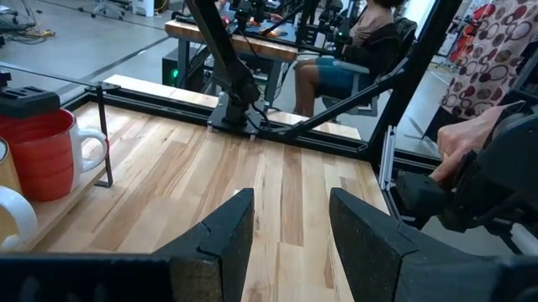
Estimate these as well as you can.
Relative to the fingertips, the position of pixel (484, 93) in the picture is higher.
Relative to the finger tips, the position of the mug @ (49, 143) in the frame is higher.
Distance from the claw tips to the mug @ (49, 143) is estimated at 327 millimeters.
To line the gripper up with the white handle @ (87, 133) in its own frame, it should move 248 millimeters left and 40 millimeters down.
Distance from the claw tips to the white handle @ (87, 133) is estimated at 347 millimeters.
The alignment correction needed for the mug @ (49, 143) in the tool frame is 261 millimeters left and 37 millimeters down.
